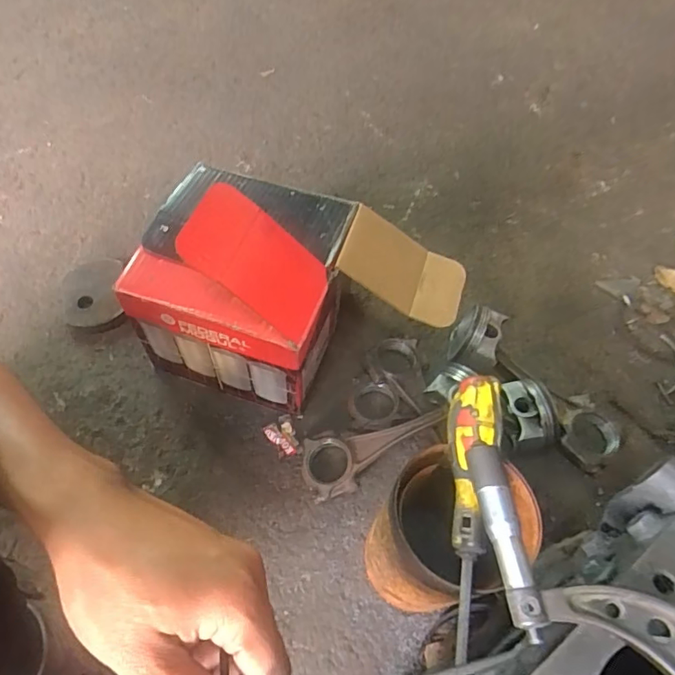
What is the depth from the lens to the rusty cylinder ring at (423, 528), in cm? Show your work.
Opposite edges: (366, 534), (544, 535)
Physical size across the view ≈ 14.8 cm
Size in pixels = √((544 − 366)² + (535 − 534)²) = 178 px
Focal length ≈ 510 px
Distance = focal length × physical size / size in pixels = 510 × 14.8 / 178 = 42.4 cm
